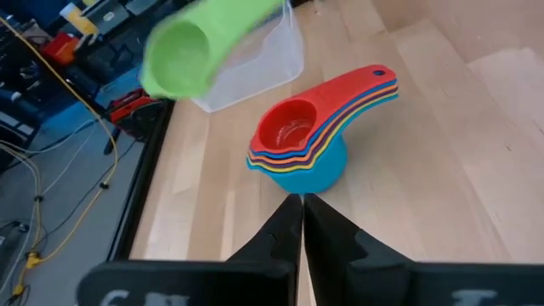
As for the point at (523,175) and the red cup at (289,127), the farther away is the red cup at (289,127).
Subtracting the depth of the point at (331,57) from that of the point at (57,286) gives 60.0 inches.
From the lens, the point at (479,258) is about 7.2 inches away.
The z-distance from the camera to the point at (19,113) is 156.6 inches.
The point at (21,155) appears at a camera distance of 143.8 inches.
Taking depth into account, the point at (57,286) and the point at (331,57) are 96.1 inches apart.
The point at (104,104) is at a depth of 115.8 inches.
